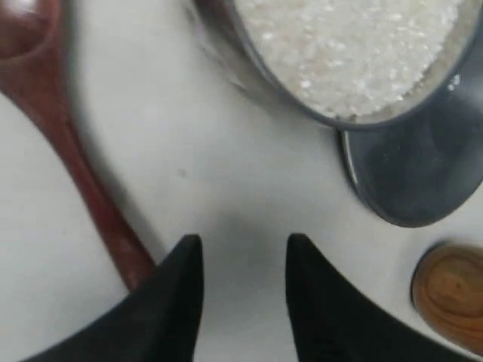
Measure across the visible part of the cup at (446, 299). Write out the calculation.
Real size ≈ 6.9 cm
Opposite edges: (446, 242), (446, 338)
Size in the image = 338 − 242 = 96 px
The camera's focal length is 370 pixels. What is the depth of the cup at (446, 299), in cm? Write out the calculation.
Distance from the camera = focal length × real size ÷ size in the image = 370 × 6.9 ÷ 96 = 26.6 cm
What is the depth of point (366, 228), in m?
0.248
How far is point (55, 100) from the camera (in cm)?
12.3
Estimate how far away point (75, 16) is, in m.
0.125
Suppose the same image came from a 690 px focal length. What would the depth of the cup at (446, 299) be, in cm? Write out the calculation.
Distance from the camera = focal length × real size ÷ size in the image = 690 × 6.9 ÷ 96 = 49.6 cm
